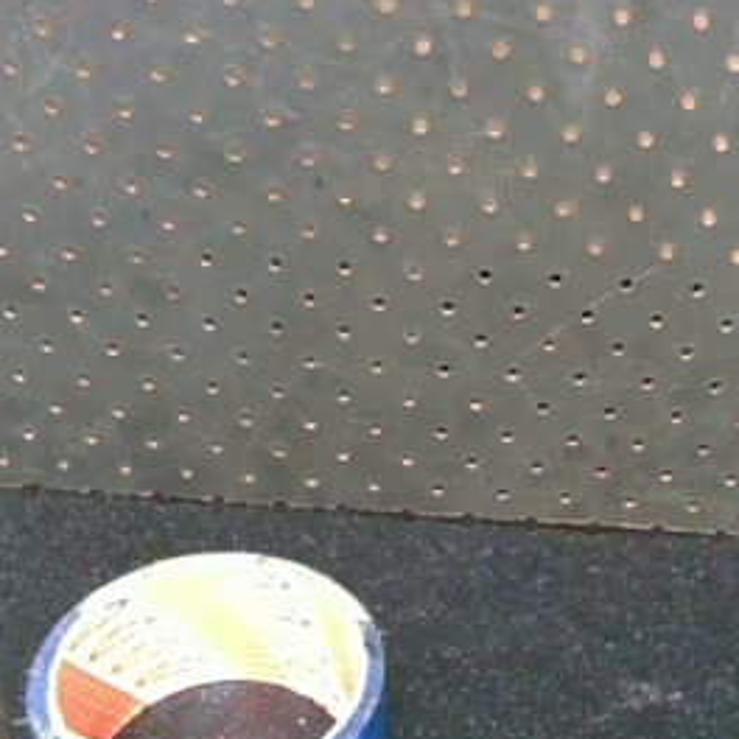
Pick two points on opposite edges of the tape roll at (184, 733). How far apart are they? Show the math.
True size ≈ 8.5 cm
Edges: (34, 733), (382, 733)
Apparent size = 382 - 34 = 348 px
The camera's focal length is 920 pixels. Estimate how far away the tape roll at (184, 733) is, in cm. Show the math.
Depth = focal length × true size / apparent size = 920 × 8.5 / 348 = 22.5 cm
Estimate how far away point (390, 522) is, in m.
0.377
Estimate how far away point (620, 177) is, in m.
0.319
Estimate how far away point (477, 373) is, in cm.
35.3
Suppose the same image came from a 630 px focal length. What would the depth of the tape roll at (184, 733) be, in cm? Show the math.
Depth = focal length × true size / apparent size = 630 × 8.5 / 348 = 15.4 cm
